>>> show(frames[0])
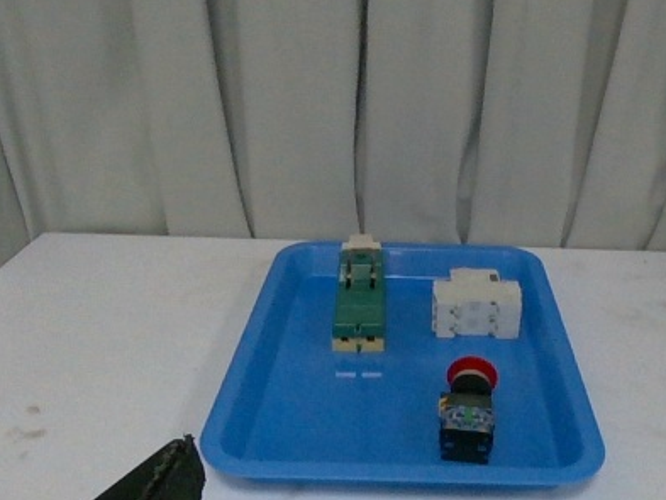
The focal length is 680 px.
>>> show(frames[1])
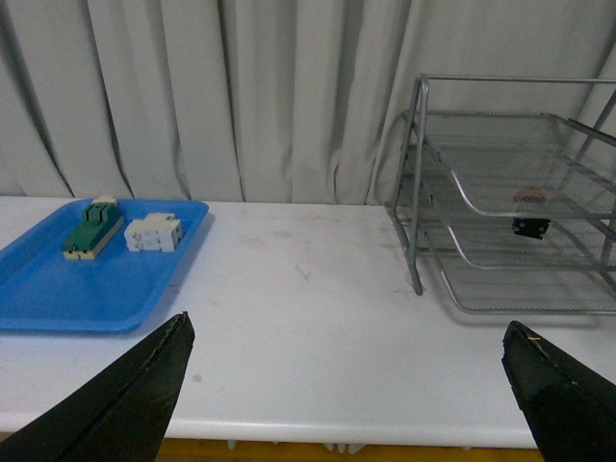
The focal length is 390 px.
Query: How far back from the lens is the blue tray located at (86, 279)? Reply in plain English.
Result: Roughly 541 millimeters.
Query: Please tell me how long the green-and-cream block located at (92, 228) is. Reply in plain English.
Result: I make the green-and-cream block located at (92, 228) about 123 millimeters.
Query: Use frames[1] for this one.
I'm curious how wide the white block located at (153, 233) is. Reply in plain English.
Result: Close to 86 millimeters.
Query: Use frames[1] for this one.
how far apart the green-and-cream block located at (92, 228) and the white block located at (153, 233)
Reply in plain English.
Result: Estimated: 103 millimeters.
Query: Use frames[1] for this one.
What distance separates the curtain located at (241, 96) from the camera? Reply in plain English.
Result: It's about 630 millimeters away.
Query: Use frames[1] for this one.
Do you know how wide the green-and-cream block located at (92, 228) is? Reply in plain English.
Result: 57 millimeters wide.
